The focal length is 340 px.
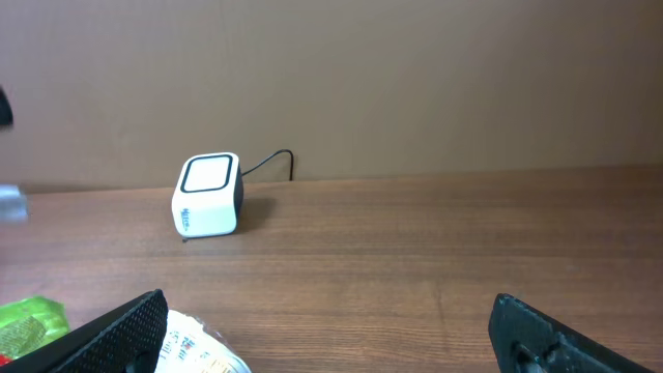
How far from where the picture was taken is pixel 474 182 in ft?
1.865

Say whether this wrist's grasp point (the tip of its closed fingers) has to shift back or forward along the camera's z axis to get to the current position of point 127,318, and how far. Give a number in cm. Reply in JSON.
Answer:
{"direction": "back", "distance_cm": 1.8}

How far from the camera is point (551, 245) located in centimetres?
40.3

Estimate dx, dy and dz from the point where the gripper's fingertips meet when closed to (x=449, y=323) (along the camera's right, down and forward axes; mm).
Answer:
(113, 95, 219)

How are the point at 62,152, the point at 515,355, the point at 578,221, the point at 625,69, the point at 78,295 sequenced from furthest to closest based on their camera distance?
the point at 62,152
the point at 625,69
the point at 578,221
the point at 78,295
the point at 515,355

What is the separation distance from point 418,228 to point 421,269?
89mm

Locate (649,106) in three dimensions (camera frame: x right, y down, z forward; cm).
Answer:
(51.3, -12.7, 53.4)

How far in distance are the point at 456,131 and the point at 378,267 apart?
0.308 metres

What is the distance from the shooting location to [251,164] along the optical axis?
0.638m

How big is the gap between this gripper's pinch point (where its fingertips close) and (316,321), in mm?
255

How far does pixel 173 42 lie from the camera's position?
55.4cm

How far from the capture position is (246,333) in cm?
32.3

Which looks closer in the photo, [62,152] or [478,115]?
[478,115]

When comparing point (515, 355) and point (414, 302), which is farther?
point (414, 302)

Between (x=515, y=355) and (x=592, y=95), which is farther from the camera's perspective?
(x=592, y=95)

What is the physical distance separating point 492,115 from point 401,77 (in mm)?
168

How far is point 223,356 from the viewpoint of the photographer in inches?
8.98

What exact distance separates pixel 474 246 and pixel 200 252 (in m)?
0.359

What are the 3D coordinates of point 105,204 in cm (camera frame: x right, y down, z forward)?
(-41.5, 3.6, 62.0)

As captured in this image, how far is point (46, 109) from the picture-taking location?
2.051 feet

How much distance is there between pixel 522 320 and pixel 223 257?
0.409 m

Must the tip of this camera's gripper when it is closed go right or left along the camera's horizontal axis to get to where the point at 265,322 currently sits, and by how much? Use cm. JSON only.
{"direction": "left", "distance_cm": 6.2}

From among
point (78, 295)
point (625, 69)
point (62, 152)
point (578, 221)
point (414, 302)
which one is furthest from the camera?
point (62, 152)

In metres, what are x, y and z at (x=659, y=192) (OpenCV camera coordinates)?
(0.489, 0.010, 0.493)

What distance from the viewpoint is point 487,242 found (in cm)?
41.9

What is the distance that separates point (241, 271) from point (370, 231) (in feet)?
0.583

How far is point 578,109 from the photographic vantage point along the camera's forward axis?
1.787ft
